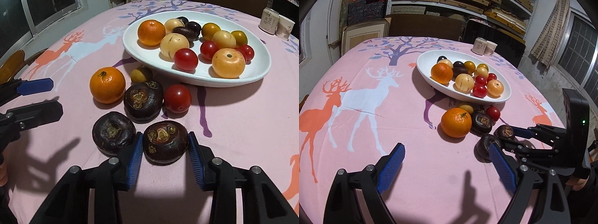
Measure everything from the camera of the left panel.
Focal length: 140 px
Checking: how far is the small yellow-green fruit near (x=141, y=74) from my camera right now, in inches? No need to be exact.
6 inches

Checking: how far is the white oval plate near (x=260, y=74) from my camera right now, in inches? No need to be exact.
5 inches

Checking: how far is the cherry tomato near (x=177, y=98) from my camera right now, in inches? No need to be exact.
5 inches

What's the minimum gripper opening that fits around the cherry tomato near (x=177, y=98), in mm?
28 millimetres

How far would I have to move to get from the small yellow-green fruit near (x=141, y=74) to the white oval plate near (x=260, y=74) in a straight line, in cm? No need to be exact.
15 centimetres

